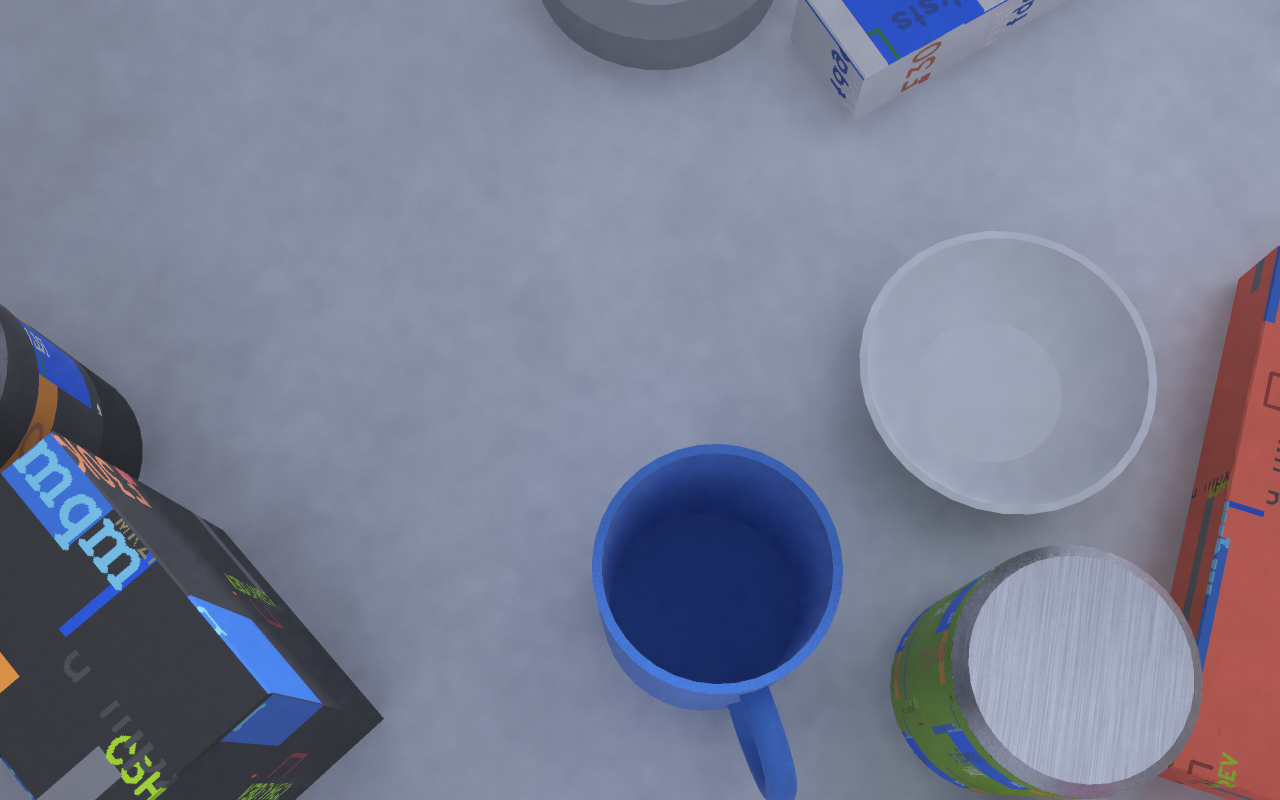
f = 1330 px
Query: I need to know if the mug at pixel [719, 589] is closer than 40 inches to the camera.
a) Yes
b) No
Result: a
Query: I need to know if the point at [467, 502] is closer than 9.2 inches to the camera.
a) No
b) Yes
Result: a
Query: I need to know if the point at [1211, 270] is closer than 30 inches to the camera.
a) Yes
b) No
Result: a
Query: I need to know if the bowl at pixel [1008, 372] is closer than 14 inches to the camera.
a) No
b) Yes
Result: a
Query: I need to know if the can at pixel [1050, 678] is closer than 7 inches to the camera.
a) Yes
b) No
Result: b
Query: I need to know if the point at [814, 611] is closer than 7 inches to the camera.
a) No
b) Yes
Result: a
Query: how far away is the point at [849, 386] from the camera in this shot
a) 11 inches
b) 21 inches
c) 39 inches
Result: b
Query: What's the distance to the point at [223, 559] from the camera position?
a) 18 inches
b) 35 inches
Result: a
